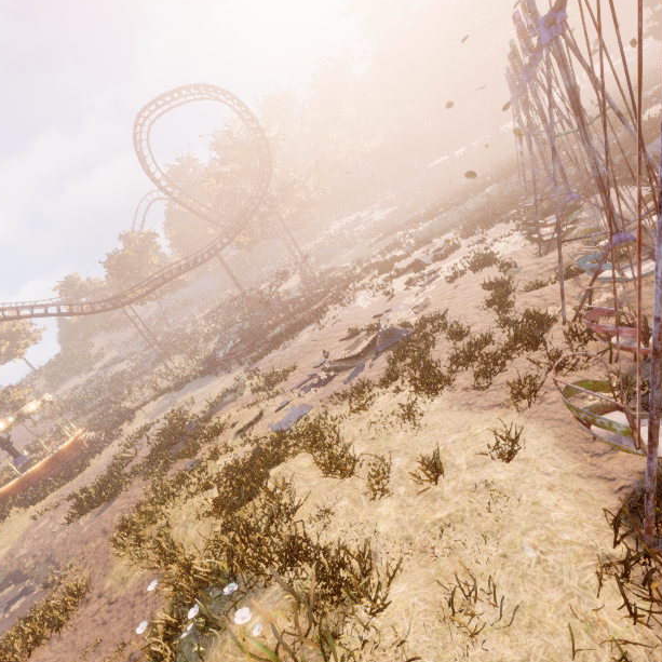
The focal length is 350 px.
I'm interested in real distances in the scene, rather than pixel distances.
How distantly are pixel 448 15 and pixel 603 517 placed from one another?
79.7 metres

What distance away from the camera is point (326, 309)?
2505 centimetres

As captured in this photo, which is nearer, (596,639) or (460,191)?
(596,639)

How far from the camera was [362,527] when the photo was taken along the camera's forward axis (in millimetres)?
6389

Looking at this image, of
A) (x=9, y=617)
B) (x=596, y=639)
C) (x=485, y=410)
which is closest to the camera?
(x=596, y=639)

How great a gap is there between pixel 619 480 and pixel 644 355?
2.85m

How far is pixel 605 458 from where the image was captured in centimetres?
551

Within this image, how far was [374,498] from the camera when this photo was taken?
22.5 ft

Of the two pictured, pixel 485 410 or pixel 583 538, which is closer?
pixel 583 538

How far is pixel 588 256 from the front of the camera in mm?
9616

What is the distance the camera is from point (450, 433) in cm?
738

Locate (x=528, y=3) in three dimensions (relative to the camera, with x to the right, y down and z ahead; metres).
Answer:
(4.12, -6.81, 7.16)

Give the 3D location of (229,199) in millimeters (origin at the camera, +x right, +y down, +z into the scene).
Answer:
(-14580, -18953, 50189)

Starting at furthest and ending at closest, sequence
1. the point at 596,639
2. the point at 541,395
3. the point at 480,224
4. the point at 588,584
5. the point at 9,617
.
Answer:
the point at 480,224
the point at 9,617
the point at 541,395
the point at 588,584
the point at 596,639

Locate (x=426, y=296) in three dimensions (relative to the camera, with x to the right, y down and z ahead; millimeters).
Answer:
(4609, -1658, 16631)

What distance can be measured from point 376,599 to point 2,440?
3220 centimetres

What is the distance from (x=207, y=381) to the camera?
25.9 meters

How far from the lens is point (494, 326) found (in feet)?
34.4

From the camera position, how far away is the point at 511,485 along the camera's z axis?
5.51m

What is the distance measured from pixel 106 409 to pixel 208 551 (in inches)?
1413

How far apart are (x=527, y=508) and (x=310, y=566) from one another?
137 inches

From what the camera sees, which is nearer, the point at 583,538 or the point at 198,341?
the point at 583,538

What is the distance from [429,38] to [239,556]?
81020mm
